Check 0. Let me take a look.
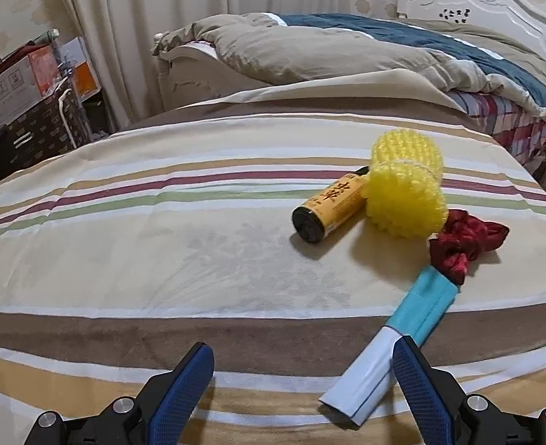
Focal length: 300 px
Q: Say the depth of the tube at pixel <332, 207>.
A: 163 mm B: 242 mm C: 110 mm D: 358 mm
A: A: 163 mm
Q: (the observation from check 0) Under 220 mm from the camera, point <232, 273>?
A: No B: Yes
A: B: Yes
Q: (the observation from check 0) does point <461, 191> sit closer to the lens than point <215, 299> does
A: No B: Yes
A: A: No
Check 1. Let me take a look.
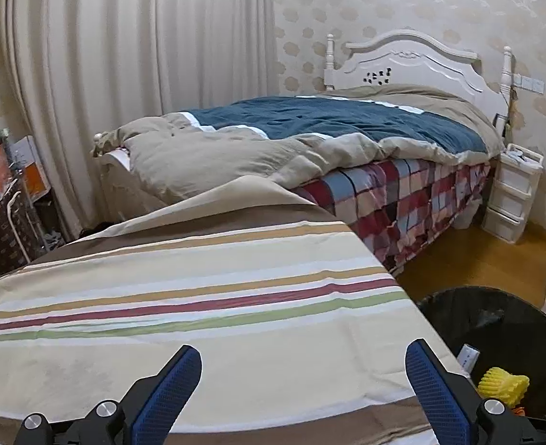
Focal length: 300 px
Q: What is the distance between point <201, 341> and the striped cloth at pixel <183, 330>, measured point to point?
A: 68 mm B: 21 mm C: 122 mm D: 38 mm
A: B: 21 mm
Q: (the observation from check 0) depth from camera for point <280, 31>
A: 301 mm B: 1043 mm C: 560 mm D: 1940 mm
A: C: 560 mm
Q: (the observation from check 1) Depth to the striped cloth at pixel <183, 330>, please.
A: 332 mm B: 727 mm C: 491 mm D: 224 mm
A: D: 224 mm
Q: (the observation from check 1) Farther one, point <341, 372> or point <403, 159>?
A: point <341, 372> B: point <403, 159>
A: B: point <403, 159>
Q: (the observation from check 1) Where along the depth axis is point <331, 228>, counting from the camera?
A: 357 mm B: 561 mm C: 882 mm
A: A: 357 mm
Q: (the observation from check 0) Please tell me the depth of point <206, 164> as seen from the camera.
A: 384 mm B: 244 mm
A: B: 244 mm
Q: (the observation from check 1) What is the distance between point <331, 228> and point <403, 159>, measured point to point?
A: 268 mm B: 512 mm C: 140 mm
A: B: 512 mm
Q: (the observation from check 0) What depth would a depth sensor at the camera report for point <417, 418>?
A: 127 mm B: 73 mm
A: B: 73 mm
